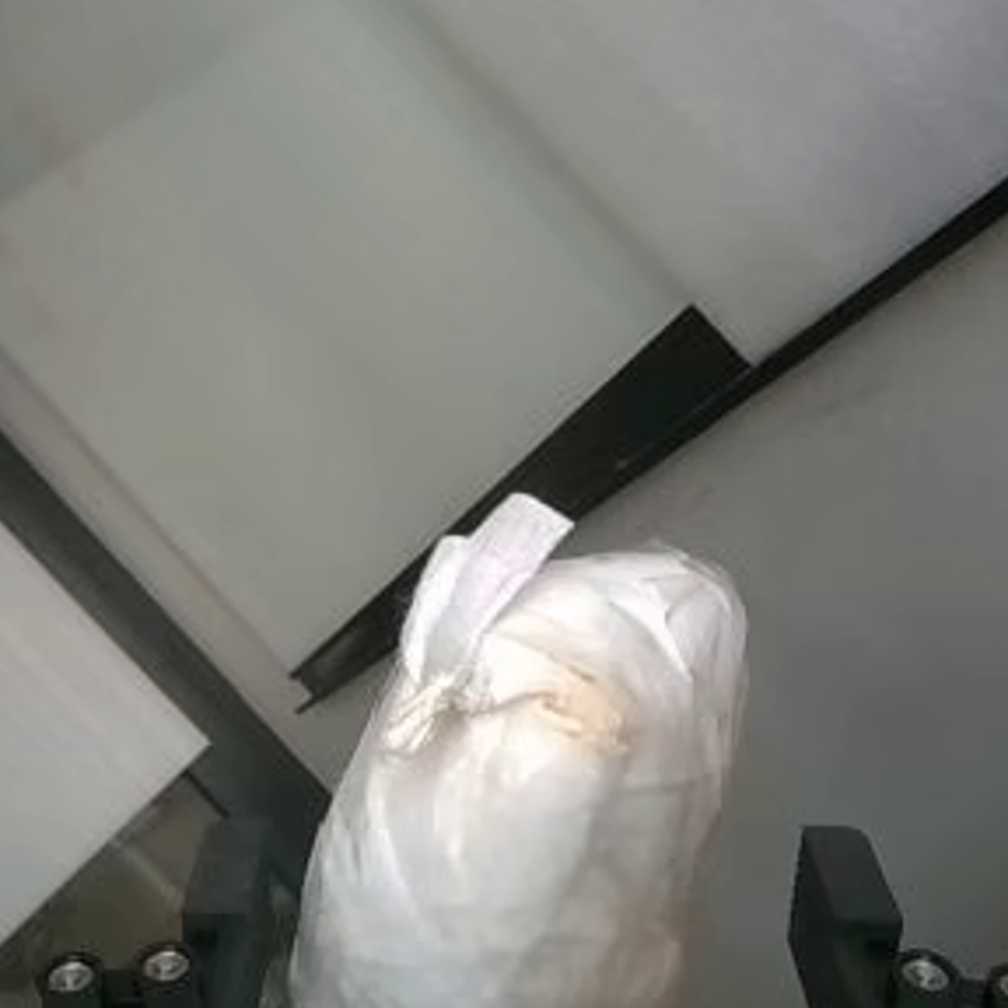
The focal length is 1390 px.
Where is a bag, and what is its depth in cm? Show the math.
Position in the image: (516, 813)
Opposite edges: (343, 779), (699, 867)
Span in pixels = √((699 − 343)² + (867 − 779)²) = 367 px
Actual span ≈ 4.1 cm
Depth = focal length × actual span / span in pixels = 1390 × 4.1 / 367 = 15.5 cm
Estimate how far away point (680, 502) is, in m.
0.89
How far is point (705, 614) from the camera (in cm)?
16.0
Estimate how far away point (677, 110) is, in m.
0.61
